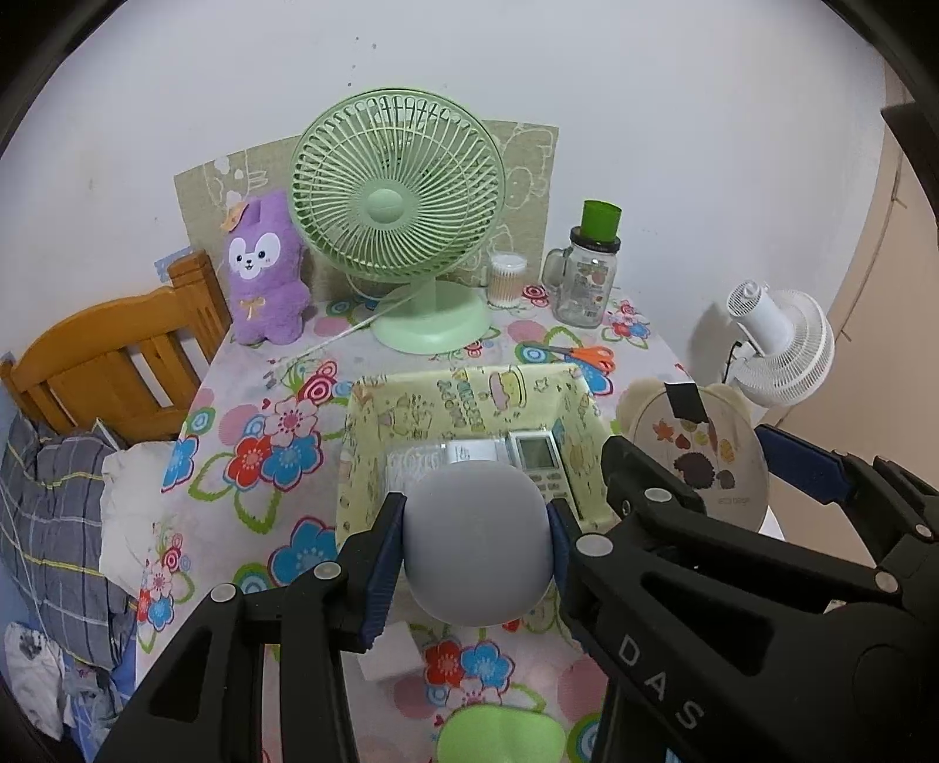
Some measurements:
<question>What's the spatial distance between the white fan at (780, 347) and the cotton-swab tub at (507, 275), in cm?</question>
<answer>They're about 60.1 centimeters apart.</answer>
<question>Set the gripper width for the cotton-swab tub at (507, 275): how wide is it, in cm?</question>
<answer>I'd say 6.1 centimeters.</answer>
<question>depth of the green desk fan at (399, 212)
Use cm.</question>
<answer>It's roughly 28.2 centimeters from the lens.</answer>
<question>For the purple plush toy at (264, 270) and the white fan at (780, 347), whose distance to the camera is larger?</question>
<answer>I'd go with the white fan.</answer>
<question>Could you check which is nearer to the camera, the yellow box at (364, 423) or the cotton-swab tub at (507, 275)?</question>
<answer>The yellow box.</answer>
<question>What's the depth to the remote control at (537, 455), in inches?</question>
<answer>I'd say 12.9 inches.</answer>
